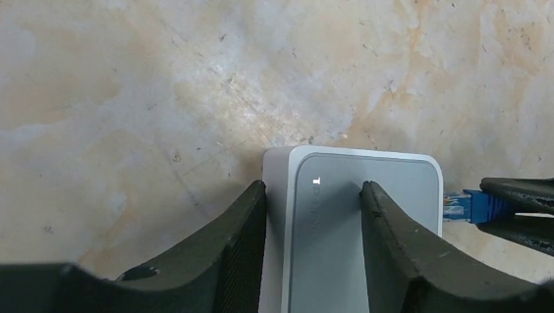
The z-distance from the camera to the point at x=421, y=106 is 0.190 meters.
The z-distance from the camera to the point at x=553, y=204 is 0.154 meters.
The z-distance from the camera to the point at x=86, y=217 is 0.136 meters.
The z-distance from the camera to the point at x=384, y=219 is 0.106 meters.
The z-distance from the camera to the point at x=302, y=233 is 0.140 meters.
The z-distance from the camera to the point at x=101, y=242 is 0.137 meters.
